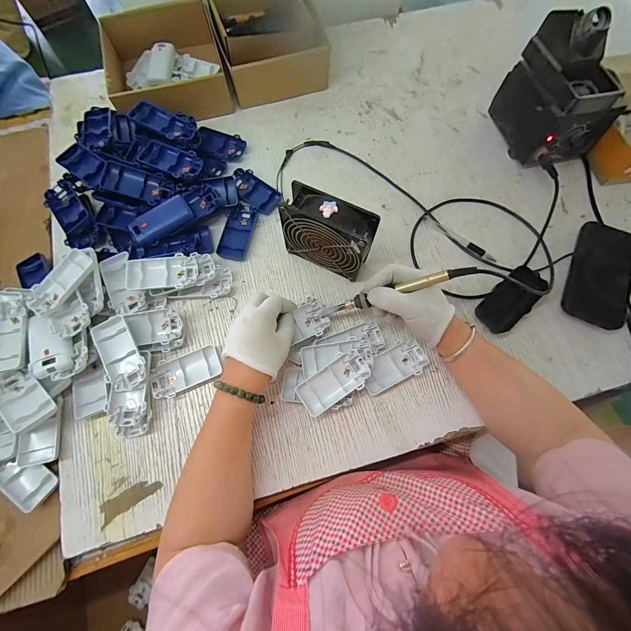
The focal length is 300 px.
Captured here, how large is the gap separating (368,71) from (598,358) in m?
0.61

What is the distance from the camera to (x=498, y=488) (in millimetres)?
311

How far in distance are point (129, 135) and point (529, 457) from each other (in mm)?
738

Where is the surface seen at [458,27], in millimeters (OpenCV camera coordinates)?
(279, -560, 574)

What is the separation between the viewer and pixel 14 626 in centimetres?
52.2

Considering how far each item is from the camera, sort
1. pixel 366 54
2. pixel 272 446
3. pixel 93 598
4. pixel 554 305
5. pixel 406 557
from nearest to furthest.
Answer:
pixel 406 557, pixel 272 446, pixel 554 305, pixel 366 54, pixel 93 598

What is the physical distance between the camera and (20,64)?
698 millimetres

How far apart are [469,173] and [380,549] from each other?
21.60 inches

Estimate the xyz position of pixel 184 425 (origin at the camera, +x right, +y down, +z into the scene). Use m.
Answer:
(-0.177, 0.148, 0.399)

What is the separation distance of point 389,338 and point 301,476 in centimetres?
22.1

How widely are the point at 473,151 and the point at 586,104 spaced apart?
0.476ft

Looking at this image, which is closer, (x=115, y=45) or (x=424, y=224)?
(x=424, y=224)

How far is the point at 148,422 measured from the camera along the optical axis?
390 mm

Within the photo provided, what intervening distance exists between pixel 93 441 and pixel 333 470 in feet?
1.05

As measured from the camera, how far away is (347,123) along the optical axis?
0.53 m

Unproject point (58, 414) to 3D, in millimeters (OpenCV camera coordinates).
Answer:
(-341, 131, 392)

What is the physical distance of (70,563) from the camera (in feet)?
1.19

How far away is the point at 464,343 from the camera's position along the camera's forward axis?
37.1 cm

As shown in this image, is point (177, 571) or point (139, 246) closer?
point (177, 571)

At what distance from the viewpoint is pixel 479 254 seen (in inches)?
17.94

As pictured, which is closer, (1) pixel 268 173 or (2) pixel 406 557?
(2) pixel 406 557

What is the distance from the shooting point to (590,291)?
0.55 m

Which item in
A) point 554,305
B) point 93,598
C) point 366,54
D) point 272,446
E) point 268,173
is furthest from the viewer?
point 93,598
